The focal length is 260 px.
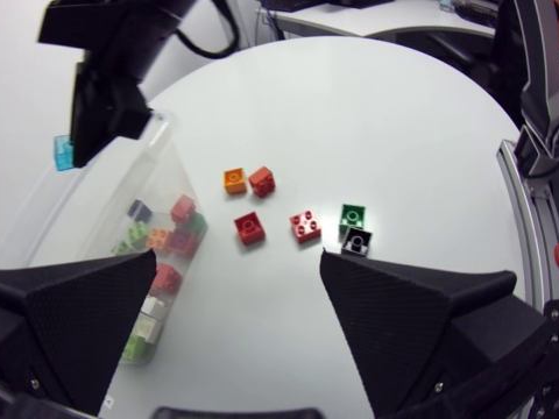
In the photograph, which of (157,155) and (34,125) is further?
(34,125)

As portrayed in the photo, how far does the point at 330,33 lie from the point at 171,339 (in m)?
1.126

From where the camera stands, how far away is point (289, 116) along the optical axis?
0.493 metres

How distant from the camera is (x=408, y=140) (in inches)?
16.00

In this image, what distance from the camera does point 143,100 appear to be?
13.5 cm

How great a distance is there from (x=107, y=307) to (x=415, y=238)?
1.099 feet

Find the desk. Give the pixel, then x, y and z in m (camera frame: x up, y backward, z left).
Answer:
(401, 128), at (0.139, -0.425, -0.224)

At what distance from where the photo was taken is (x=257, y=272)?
1.053ft

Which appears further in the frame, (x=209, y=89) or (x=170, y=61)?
(x=170, y=61)

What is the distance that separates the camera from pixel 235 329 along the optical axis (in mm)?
281

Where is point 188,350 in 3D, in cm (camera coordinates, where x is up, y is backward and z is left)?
(-17.2, -27.1, 10.2)

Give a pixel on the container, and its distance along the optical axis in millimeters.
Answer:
(113, 215), 178 millimeters

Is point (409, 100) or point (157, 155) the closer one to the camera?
point (157, 155)

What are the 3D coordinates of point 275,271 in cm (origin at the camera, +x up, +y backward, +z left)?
(-7.6, -31.8, 0.4)

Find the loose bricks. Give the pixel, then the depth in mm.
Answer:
[248, 227], 347 mm

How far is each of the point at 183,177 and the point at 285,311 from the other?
0.643 ft

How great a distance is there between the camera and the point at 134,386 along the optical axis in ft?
0.792

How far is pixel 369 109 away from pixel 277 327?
41.3 centimetres

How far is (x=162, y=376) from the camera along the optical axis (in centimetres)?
25.1

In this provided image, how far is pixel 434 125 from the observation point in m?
0.417
